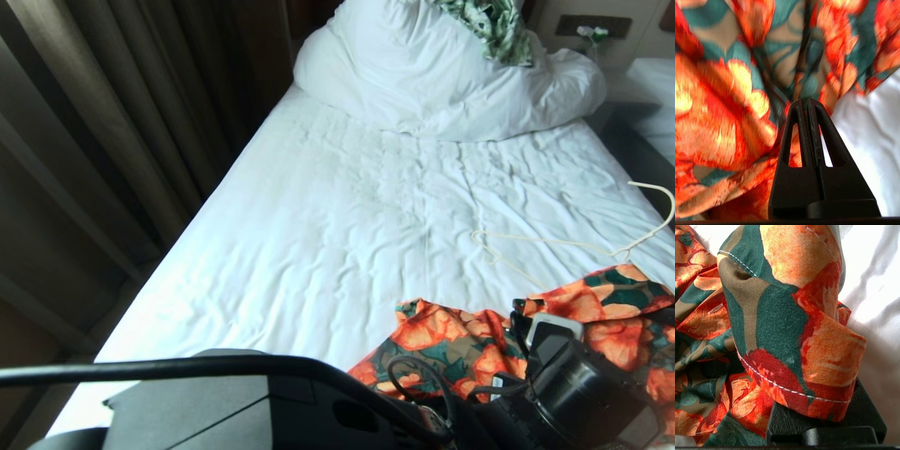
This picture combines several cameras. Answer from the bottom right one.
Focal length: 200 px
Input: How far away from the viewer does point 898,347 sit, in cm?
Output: 17.4 cm
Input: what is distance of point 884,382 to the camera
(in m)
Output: 0.171 m
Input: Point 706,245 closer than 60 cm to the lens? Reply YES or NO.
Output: YES
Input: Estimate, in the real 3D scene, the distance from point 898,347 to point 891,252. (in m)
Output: 0.098 m
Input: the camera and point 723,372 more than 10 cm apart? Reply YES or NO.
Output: YES
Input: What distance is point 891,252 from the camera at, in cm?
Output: 19.8 cm
